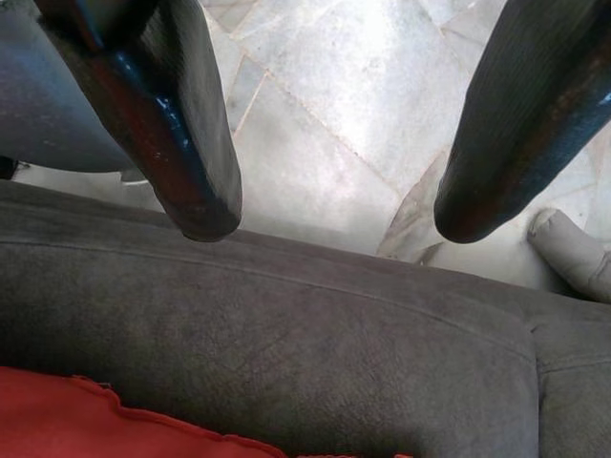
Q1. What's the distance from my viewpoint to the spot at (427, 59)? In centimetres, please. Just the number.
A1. 67.6

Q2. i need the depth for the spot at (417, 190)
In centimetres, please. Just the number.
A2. 69.9

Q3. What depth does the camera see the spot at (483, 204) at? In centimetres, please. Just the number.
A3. 7.9

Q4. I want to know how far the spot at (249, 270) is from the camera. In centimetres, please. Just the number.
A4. 27.2

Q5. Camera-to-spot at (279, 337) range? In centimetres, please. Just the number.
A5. 24.9

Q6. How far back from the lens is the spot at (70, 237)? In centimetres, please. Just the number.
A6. 24.1

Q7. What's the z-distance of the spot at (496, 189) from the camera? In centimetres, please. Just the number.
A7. 7.3

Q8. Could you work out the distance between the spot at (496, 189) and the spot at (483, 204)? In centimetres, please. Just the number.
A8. 0.6

